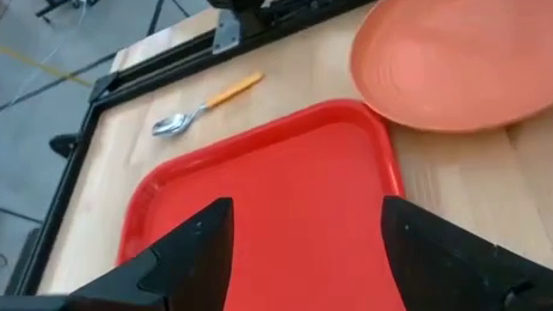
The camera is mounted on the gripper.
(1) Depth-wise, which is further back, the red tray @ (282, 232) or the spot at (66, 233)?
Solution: the spot at (66, 233)
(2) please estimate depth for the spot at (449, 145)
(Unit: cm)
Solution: 37.5 centimeters
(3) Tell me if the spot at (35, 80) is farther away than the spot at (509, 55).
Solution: yes
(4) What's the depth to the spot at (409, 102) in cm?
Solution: 41.6 centimeters
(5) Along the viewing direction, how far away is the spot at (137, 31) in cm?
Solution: 304.2 centimeters
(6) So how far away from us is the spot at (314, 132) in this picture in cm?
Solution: 46.3 centimeters
